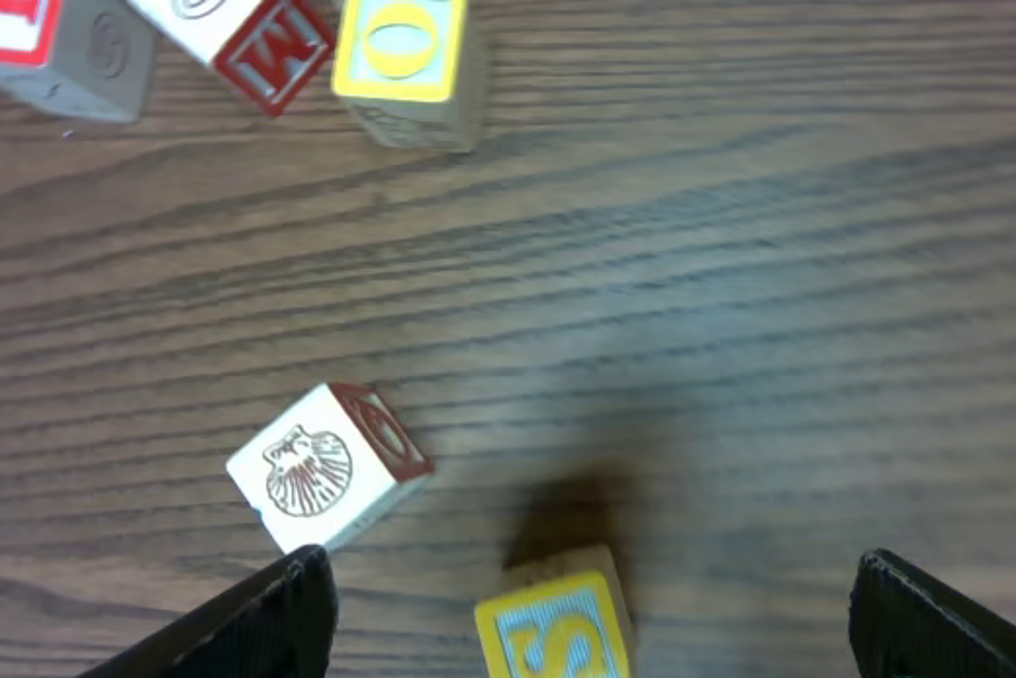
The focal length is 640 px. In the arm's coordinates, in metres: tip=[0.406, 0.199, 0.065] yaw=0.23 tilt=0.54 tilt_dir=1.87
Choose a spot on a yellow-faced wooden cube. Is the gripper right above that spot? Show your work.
Yellow-faced wooden cube: at (553, 626)
Going straight down, the gripper lands at: (601, 513)
Offset right in the picture ≈ -0.010 m
Offset up in the picture ≈ -0.019 m
Picture right, in the arm's axes = (cos(yaw), sin(yaw)) = (cos(0.23), sin(0.23)) = (0.974, 0.228)
Picture up, in the arm's axes = (-sin(yaw), cos(yaw)) = (-0.228, 0.974)
Move = offset right · picture right + offset up · picture up = -0.010 · (0.974, 0.228) + (-0.019) · (-0.228, 0.974) = (-0.005, -0.021) m
New position = tip + move = (0.406, 0.199) + (-0.005, -0.021) = (0.401, 0.178) m
Distance to move = √((-0.005)² + (-0.021)²) = 0.022 m
Lined up (within 0.02 m)? 0.022 ≥ 0.02, so no
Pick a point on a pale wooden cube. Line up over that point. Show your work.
Pale wooden cube: at (327, 469)
Going straight down, the gripper lands at: (601, 513)
Offset right in the picture ≈ -0.061 m
Offset up in the picture ≈ 0.013 m
Picture right, in the arm's axes = (cos(yaw), sin(yaw)) = (cos(0.23), sin(0.23)) = (0.974, 0.228)
Picture up, in the arm's axes = (-sin(yaw), cos(yaw)) = (-0.228, 0.974)
Move = offset right · picture right + offset up · picture up = -0.061 · (0.974, 0.228) + 0.013 · (-0.228, 0.974) = (-0.062, -0.001) m
New position = tip + move = (0.406, 0.199) + (-0.062, -0.001) = (0.344, 0.198) m
Distance to move = √((-0.062)² + (-0.001)²) = 0.062 m
Lined up before the move (within 0.02 m)? 0.062 ≥ 0.02, so no
